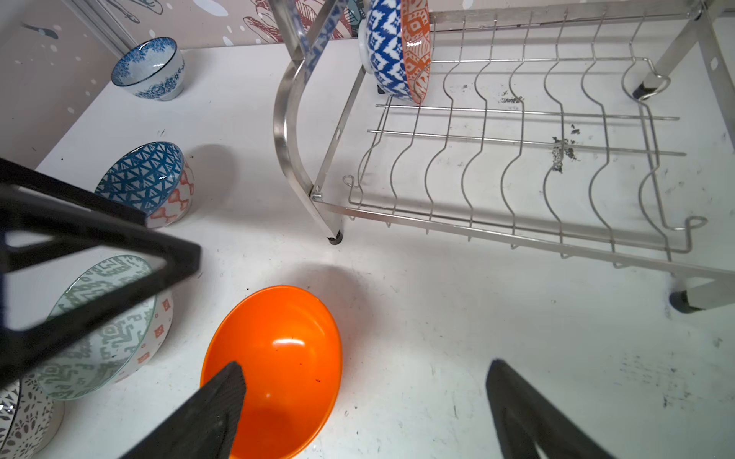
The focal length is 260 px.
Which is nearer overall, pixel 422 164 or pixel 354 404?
pixel 354 404

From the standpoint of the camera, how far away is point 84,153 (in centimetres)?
45.1

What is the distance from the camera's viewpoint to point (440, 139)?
322 mm

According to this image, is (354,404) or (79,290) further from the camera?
(79,290)

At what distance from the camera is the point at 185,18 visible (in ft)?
1.744

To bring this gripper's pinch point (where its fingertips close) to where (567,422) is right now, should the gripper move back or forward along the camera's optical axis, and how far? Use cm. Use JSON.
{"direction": "back", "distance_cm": 2.8}

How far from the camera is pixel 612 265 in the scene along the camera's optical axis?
9.09 inches

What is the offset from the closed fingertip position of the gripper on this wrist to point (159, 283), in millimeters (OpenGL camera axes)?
(-94, 26, -24)

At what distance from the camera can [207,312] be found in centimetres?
28.3

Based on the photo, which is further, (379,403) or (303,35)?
(379,403)

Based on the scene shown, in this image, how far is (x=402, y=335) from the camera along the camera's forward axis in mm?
238

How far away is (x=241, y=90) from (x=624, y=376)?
22.90 inches

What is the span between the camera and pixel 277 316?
0.234 metres

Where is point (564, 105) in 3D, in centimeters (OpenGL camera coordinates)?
(23.9, 13.6, -31.0)

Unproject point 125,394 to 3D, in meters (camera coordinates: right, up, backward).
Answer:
(-0.244, -0.160, -0.260)

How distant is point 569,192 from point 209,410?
0.327 m

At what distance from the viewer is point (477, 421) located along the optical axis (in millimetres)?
203

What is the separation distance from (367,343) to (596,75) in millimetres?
408

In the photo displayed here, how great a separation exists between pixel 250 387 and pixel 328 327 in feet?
0.290

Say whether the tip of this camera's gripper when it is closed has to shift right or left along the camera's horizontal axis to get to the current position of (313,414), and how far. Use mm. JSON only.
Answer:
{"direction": "left", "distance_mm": 41}

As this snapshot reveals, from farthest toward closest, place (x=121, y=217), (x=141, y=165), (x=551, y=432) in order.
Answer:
(x=141, y=165) → (x=121, y=217) → (x=551, y=432)

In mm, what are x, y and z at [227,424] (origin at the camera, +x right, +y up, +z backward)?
(-45, -60, -84)

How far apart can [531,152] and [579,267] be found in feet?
0.419

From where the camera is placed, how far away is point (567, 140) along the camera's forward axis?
0.290 m

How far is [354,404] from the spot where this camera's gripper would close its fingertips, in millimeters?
159

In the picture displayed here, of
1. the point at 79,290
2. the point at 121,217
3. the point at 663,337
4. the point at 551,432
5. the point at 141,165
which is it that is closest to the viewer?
the point at 551,432
